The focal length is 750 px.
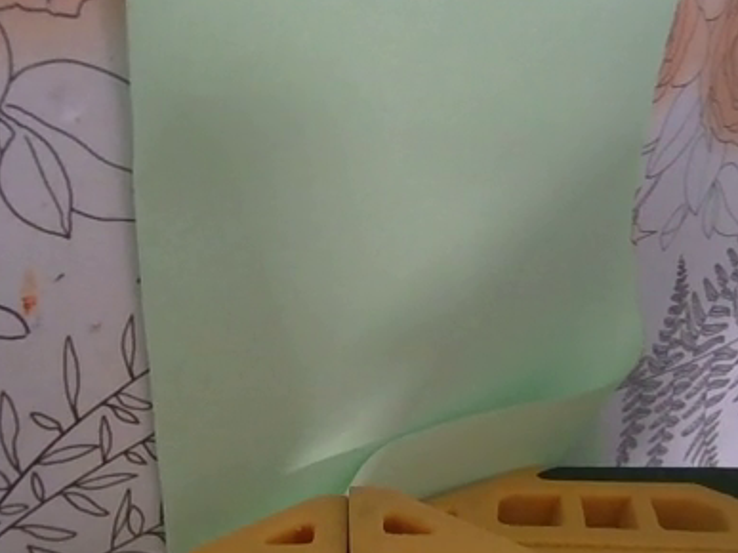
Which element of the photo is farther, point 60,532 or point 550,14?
point 550,14

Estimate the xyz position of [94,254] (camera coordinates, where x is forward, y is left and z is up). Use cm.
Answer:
(7.5, 2.8, 0.2)

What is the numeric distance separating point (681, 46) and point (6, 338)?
0.399 ft

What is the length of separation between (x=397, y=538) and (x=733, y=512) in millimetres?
66

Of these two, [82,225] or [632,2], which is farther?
[632,2]

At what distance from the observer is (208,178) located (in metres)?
0.081

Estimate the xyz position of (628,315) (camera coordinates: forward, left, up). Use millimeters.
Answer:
(153, -52, -8)

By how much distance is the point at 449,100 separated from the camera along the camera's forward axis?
101 mm

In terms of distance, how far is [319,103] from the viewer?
0.286 feet

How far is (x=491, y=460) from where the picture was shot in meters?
0.131

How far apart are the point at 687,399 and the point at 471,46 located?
127 mm

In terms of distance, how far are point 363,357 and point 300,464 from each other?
0.017m

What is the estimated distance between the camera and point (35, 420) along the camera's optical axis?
0.077 meters

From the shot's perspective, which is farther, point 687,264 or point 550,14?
point 687,264

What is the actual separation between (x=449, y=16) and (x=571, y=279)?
0.058 m

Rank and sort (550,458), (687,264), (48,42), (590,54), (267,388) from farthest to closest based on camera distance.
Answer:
1. (687,264)
2. (550,458)
3. (590,54)
4. (267,388)
5. (48,42)

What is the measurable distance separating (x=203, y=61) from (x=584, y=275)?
8.6 centimetres

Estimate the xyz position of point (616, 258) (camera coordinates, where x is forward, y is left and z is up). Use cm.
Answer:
(14.4, -4.7, 0.4)

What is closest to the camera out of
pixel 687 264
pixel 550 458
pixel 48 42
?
pixel 48 42

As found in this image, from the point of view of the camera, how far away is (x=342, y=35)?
86 millimetres

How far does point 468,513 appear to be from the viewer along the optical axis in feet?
0.395

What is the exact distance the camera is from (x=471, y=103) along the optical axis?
10.4 centimetres

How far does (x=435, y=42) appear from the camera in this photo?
0.096 m
